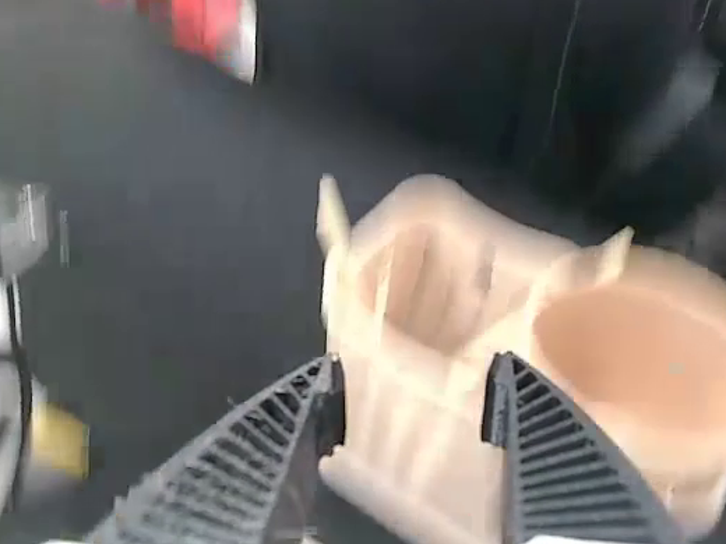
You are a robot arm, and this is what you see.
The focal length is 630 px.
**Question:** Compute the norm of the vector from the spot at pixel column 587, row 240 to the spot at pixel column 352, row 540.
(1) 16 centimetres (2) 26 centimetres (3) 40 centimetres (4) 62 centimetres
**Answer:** (2) 26 centimetres

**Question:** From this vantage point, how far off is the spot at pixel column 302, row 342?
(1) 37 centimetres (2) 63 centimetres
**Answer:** (1) 37 centimetres

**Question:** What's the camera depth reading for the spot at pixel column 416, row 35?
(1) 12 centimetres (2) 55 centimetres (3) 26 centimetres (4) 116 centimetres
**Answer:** (2) 55 centimetres

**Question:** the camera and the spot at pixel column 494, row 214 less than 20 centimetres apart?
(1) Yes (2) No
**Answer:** (2) No

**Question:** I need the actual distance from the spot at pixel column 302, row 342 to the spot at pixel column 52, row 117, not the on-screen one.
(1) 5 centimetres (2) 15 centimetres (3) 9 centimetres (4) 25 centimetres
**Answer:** (4) 25 centimetres

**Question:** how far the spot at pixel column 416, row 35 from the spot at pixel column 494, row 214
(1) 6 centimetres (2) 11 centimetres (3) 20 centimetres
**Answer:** (3) 20 centimetres

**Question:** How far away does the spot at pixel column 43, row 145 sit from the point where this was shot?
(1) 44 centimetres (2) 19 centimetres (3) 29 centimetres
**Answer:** (1) 44 centimetres

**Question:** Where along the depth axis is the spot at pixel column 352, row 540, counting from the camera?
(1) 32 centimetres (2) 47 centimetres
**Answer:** (1) 32 centimetres

